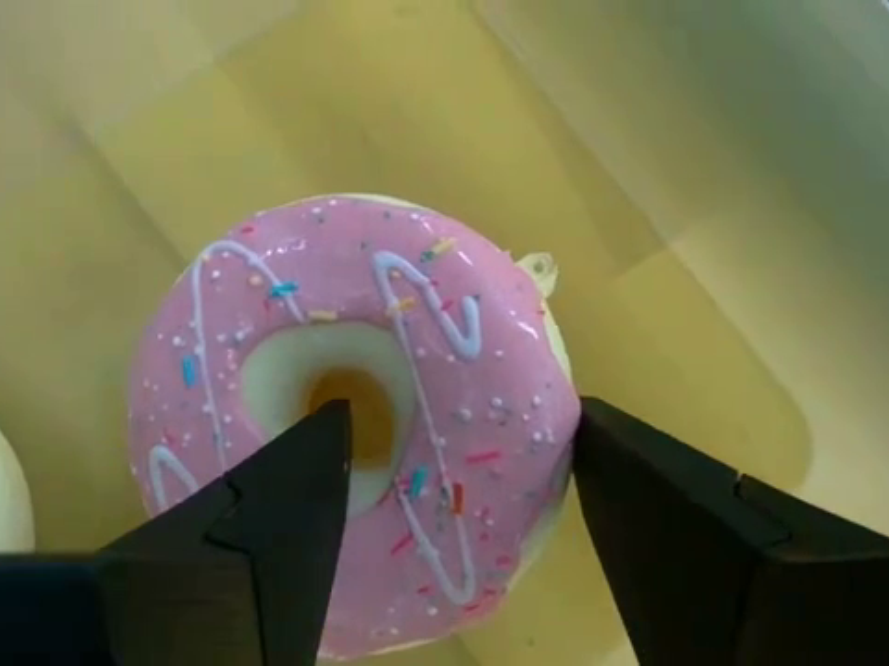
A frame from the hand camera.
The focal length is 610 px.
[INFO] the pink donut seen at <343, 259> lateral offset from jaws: left by 0.9 inches
